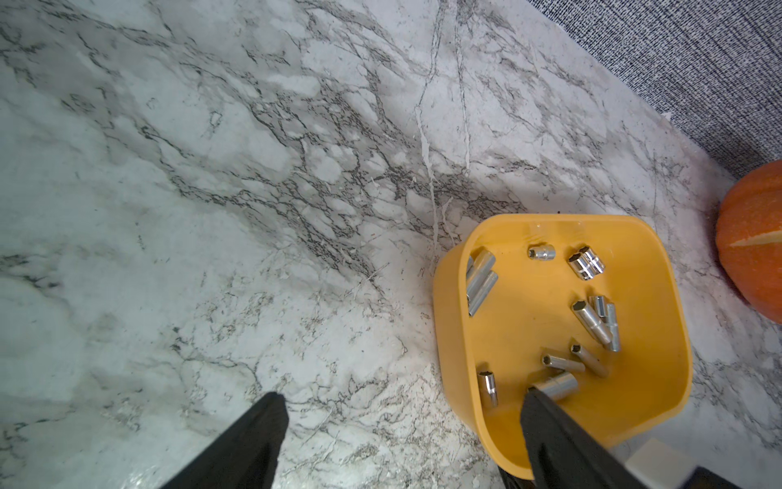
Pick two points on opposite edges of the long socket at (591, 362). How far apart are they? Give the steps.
Actual span: about 4.8 cm
Endpoints: (573, 344), (606, 377)
Span in pixels = sqrt((606 - 573)^2 + (377 - 344)^2) = 47 px
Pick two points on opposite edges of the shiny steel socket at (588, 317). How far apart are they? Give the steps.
Actual span: about 5.3 cm
Endpoints: (576, 301), (608, 343)
Span in pixels = sqrt((608 - 576)^2 + (343 - 301)^2) = 53 px
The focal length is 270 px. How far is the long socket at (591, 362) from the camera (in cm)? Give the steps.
Depth = focal length * actual span / span in pixels = 270 * 4.8 / 47 = 27.6 cm
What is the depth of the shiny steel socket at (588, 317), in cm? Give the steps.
Depth = focal length * actual span / span in pixels = 270 * 5.3 / 53 = 27.0 cm
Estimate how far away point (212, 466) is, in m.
0.062
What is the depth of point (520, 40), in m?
0.327
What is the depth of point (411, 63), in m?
0.264
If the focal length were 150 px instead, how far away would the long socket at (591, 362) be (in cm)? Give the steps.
Depth = focal length * actual span / span in pixels = 150 * 4.8 / 47 = 15.3 cm
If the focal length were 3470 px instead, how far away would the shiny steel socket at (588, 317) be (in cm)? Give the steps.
Depth = focal length * actual span / span in pixels = 3470 * 5.3 / 53 = 347.0 cm
